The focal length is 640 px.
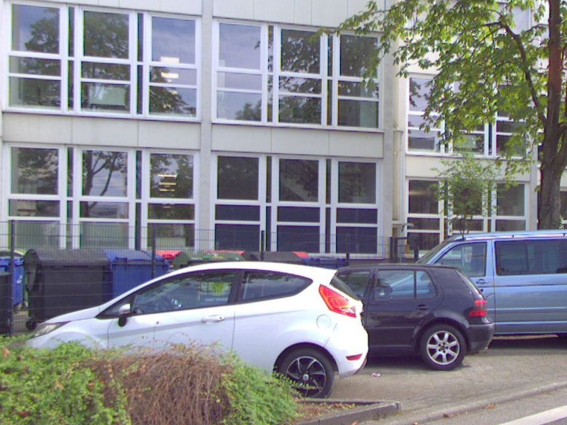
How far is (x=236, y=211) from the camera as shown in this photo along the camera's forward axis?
18439 millimetres

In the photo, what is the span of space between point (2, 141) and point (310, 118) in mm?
8487

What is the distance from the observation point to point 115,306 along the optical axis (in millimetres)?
6771

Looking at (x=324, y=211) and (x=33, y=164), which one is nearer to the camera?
(x=324, y=211)

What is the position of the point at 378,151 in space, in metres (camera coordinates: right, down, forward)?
(2.89, -1.76, 19.17)

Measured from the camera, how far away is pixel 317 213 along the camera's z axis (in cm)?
1885

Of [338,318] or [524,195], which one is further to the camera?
[524,195]

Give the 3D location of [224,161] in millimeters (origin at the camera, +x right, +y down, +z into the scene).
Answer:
(-2087, -1738, 22842)

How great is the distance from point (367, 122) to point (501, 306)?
10.0m

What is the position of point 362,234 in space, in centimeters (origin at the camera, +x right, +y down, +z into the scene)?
(239, 63, 1904)

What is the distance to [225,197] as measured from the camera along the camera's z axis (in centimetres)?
1838

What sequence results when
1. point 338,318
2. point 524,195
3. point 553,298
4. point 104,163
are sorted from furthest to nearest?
point 524,195 → point 104,163 → point 553,298 → point 338,318

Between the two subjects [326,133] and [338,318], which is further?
[326,133]

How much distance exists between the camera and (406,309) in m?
8.56

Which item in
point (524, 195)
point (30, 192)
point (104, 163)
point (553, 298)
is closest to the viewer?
point (553, 298)

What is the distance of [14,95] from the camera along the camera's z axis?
1883 centimetres

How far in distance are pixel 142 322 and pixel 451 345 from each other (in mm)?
4170

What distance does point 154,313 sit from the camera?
6.74m

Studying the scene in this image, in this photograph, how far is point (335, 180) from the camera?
77.0ft

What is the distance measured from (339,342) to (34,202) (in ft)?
44.8

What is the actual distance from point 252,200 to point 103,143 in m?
4.34

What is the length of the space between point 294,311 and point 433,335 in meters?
2.69

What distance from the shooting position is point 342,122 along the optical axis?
2130 cm
